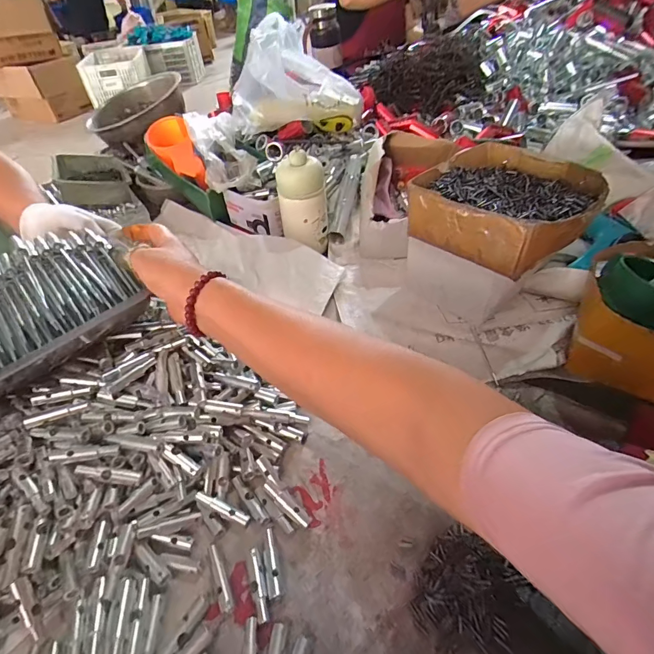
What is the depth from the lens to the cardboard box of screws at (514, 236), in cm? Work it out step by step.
Opposite edges: (424, 172), (579, 236)
Real size parallel to the image plane ~ 19.5 cm
Apparent size = sqrt((579 - 424)**2 + (236 - 172)**2) = 168 px
Focal length ~ 400 px
Depth = focal length * real size / apparent size = 400 * 19.5 / 168 = 46.4 cm
